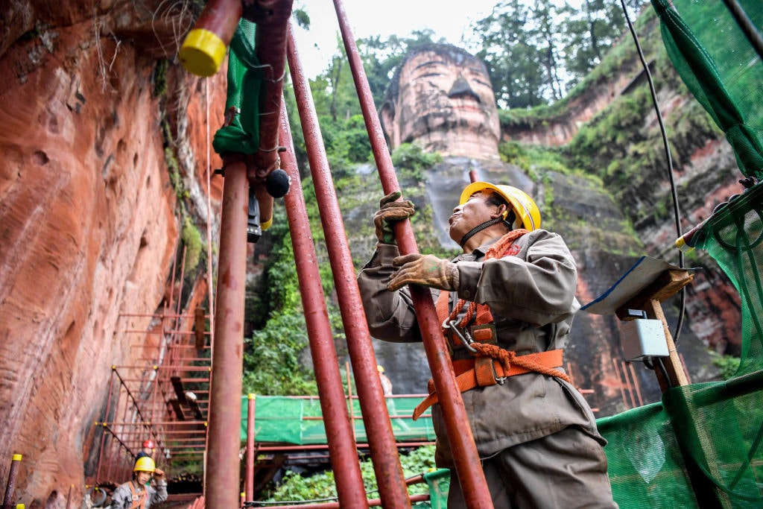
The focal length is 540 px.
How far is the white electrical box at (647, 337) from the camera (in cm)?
277.5
